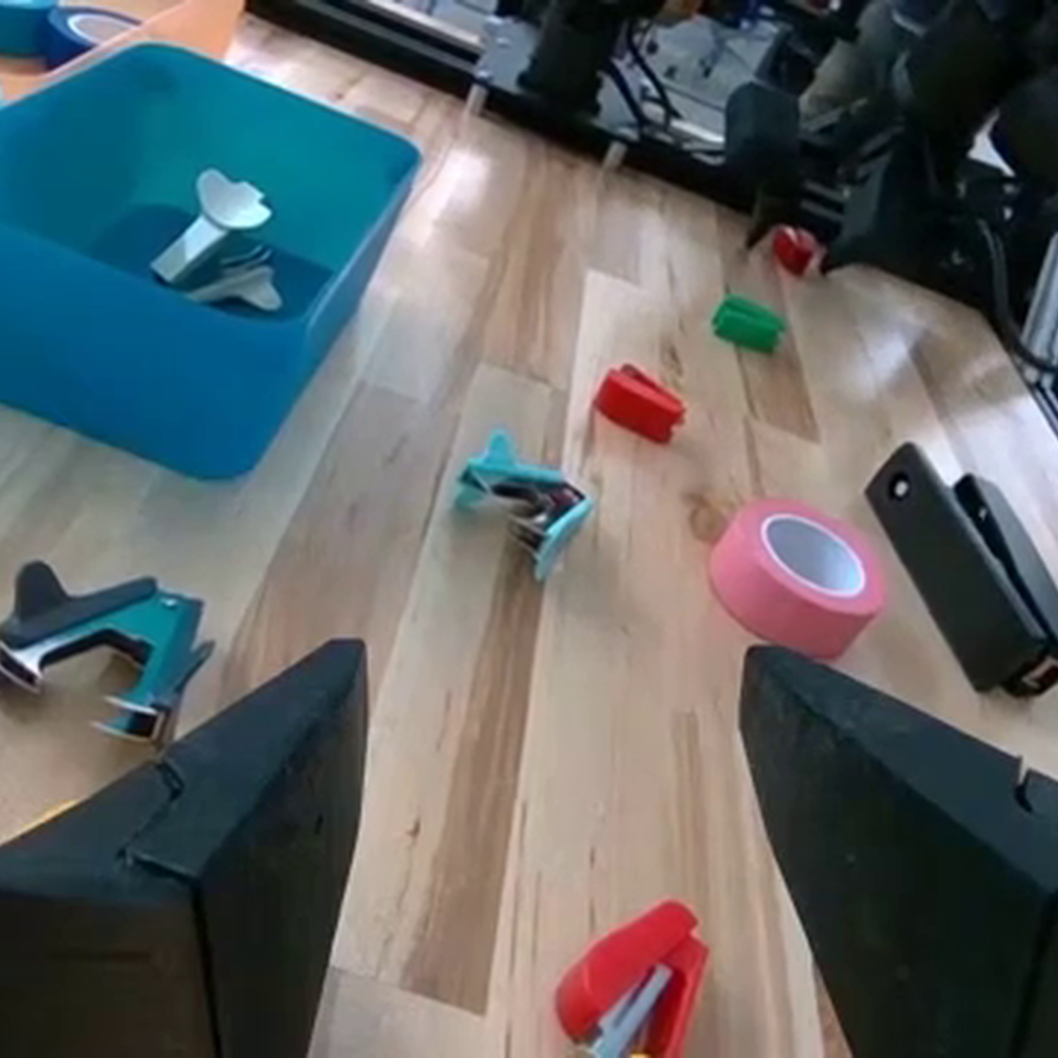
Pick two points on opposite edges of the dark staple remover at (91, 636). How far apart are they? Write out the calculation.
Actual size ≈ 4.6 cm
Opposite edges: (12, 599), (188, 681)
Apparent size = √((188 − 12)² + (681 − 599)²) = 194 px
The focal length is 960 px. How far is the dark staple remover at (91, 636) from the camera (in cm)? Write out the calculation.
Distance = focal length × actual size ÷ apparent size = 960 × 4.6 ÷ 194 = 22.8 cm
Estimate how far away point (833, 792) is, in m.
0.085
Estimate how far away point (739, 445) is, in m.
0.450
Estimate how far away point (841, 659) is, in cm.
35.9
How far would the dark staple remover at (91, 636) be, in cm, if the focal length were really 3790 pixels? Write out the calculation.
Distance = focal length × actual size ÷ apparent size = 3790 × 4.6 ÷ 194 = 89.9 cm
